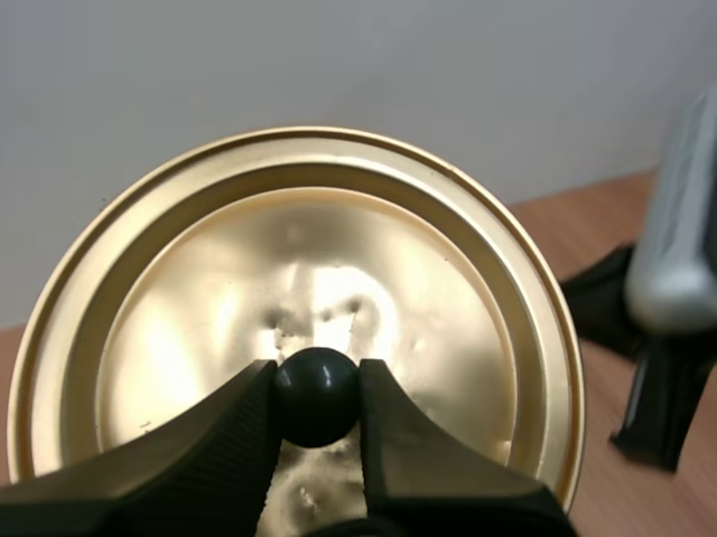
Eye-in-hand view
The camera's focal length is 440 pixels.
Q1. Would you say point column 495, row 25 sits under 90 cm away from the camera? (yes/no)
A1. Yes

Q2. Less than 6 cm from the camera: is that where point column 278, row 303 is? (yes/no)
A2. No

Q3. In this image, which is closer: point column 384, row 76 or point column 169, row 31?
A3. Point column 169, row 31

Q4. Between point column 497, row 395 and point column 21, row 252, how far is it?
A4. About 44.3 cm

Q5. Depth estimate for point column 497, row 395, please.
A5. About 14.6 cm

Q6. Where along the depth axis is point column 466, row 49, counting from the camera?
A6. About 40.6 cm

